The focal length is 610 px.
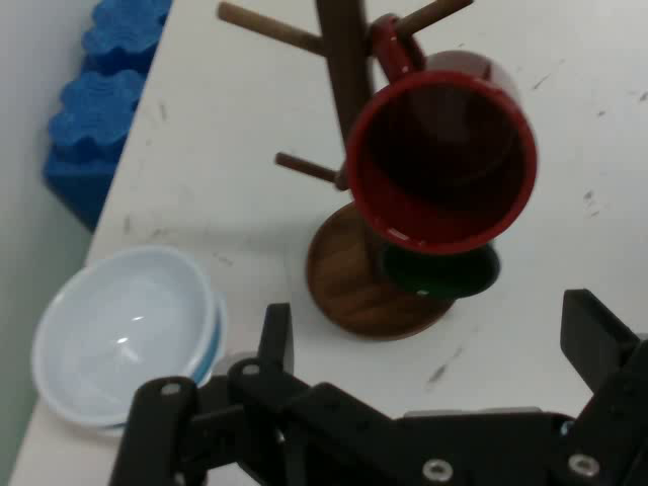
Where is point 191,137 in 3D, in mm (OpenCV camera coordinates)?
(-140, -111, 647)

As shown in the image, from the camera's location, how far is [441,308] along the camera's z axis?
51.0 cm

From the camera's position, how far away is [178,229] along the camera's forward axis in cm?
59.3

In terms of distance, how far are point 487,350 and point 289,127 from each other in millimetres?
302

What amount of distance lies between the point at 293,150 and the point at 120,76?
248 millimetres

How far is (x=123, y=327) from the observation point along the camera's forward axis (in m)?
0.51

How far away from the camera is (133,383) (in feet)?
1.62

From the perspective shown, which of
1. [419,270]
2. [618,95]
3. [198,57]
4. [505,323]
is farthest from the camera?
[198,57]

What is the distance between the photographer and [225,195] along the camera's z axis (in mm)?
605

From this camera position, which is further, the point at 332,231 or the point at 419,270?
the point at 332,231

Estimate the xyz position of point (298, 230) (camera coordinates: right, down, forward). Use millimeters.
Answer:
(-25, -11, 576)

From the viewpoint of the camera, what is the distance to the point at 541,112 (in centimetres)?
60.6

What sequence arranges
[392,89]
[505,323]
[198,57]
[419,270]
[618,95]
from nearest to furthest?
[392,89] → [419,270] → [505,323] → [618,95] → [198,57]

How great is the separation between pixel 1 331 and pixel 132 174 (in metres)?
0.22

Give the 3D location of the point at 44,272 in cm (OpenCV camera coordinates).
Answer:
(-32.5, 3.6, 71.7)

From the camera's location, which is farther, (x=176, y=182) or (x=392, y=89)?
(x=176, y=182)

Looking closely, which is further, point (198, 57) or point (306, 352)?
point (198, 57)

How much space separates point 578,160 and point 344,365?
29.0cm

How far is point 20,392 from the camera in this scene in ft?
2.22

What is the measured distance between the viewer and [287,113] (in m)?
0.65

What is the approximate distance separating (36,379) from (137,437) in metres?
0.39

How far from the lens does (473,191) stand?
376mm

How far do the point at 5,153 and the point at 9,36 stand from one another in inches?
4.91
